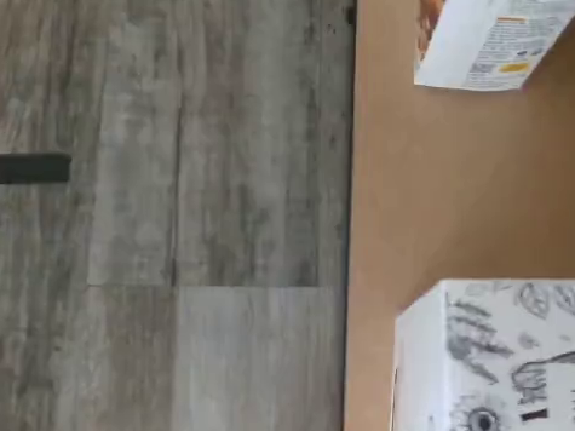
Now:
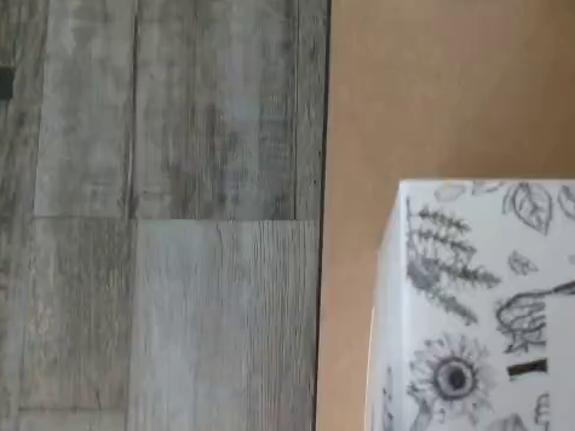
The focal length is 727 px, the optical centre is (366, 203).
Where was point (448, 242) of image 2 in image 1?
[476, 325]
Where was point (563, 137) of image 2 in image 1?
[550, 219]
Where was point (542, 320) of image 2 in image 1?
[543, 381]
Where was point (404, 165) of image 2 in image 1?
[418, 246]
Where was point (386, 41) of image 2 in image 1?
[401, 138]
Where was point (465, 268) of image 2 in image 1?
[488, 343]
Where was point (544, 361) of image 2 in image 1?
[545, 410]
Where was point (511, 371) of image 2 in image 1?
[523, 417]
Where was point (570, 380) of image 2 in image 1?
[564, 424]
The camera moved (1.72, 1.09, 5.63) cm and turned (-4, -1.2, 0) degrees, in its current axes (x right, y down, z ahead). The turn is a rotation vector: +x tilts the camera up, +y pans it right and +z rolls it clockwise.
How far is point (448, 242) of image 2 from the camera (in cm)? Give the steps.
Same point in image 1: (476, 325)
Lens distortion: small
Without the rotation = (476, 325) rotated by (4, 1.2, 0) degrees = (491, 274)
Parallax in x = 491 - 448 = 43 px
Pixels from centre = 491 - 366 = 125 px
Depth = (focal length * move right - pixels from centre * move ahead) / parallax = (727 * 1.72 - 125 * 5.63) / 43 = (1250.44 - 703.75) / 43 = 546.69 / 43 = 12.7 cm
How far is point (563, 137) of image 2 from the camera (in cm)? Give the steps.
Same point in image 1: (550, 219)
Lens distortion: small
Without the rotation = (550, 219) rotated by (4, 1.2, 0) degrees = (566, 168)
Parallax in y = 168 - 137 = 31 px
Pixels from centre = 168 - 203 = -35 px
Depth = (focal length * move down - pixels from centre * move ahead) / parallax = (727 * 1.09 - (-35) * 5.63) / 31 = (792.43 - (-197.05)) / 31 = 989.48 / 31 = 31.9 cm
